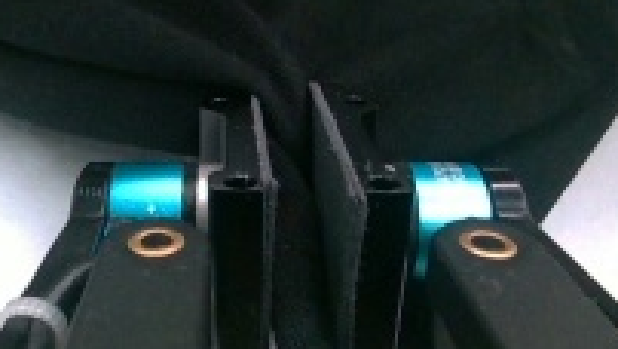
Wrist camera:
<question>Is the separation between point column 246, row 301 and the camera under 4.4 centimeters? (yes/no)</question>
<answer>no</answer>
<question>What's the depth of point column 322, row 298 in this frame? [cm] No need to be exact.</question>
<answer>approx. 10 centimeters</answer>
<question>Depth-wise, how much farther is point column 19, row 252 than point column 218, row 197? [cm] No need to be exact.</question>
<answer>approx. 4 centimeters</answer>
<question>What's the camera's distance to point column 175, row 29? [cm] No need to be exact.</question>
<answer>approx. 12 centimeters</answer>
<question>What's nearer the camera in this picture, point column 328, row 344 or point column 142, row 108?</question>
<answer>point column 328, row 344</answer>
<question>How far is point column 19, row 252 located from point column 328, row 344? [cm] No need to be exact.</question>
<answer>approx. 7 centimeters</answer>
